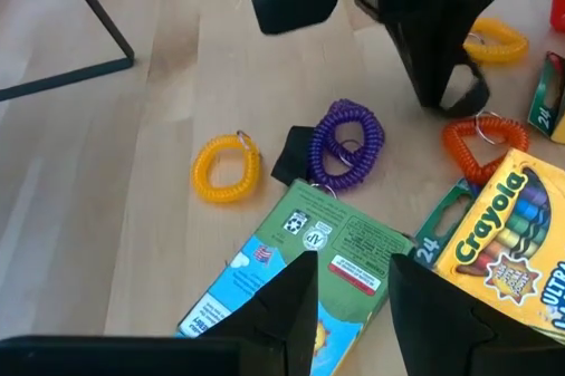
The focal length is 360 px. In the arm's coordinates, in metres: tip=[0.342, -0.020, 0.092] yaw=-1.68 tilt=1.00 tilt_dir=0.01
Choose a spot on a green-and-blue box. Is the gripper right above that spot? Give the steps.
Green-and-blue box: pixel (347, 243)
Going straight down, the gripper lands at: (366, 333)
Gap right in the picture ≈ -0.006 m
Gap up in the picture ≈ 0.042 m
Picture right, in the arm's axes = (cos(yaw), sin(yaw)) = (cos(-1.68), sin(-1.68)) = (-0.109, -0.994)
Picture up, in the arm's axes = (-sin(yaw), cos(yaw)) = (0.994, -0.109)
Move = gap right × picture right + gap up × picture up = -0.006 × (-0.109, -0.994) + 0.042 × (0.994, -0.109) = (0.042, 0.001) m
Goal = tip + move = (0.342, -0.020) + (0.042, 0.001) = (0.384, -0.019) m
Distance to move = √(0.042² + 0.001²) = 0.042 m
Lined up (within 0.02 m)? 0.042 ≥ 0.02, so no
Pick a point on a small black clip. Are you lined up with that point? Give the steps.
Small black clip: pixel (294, 155)
Going straight down, the gripper lands at: (366, 333)
Gap right in the picture ≈ -0.038 m
Gap up in the picture ≈ 0.115 m
Picture right, in the arm's axes = (cos(yaw), sin(yaw)) = (cos(-1.68), sin(-1.68)) = (-0.109, -0.994)
Picture up, in the arm's axes = (-sin(yaw), cos(yaw)) = (0.994, -0.109)
Move = gap right × picture right + gap up × picture up = -0.038 × (-0.109, -0.994) + 0.115 × (0.994, -0.109) = (0.118, 0.025) m
Goal = tip + move = (0.342, -0.020) + (0.118, 0.025) = (0.460, 0.005) m
Distance to move = √(0.118² + 0.025²) = 0.121 m
Lined up (within 0.02 m)? 0.121 ≥ 0.02, so no
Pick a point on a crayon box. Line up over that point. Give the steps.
Crayon box: pixel (559, 251)
Going straight down, the gripper lands at: (366, 333)
Gap right in the picture ≈ 0.088 m
Gap up in the picture ≈ 0.029 m
Picture right, in the arm's axes = (cos(yaw), sin(yaw)) = (cos(-1.68), sin(-1.68)) = (-0.109, -0.994)
Picture up, in the arm's axes = (-sin(yaw), cos(yaw)) = (0.994, -0.109)
Move = gap right × picture right + gap up × picture up = 0.088 × (-0.109, -0.994) + 0.029 × (0.994, -0.109) = (0.019, -0.091) m
Goal = tip + move = (0.342, -0.020) + (0.019, -0.091) = (0.361, -0.111) m
Distance to move = √(0.019² + (-0.091)²) = 0.093 m
Already lined up (within 0.02 m)? 0.093 ≥ 0.02, so no
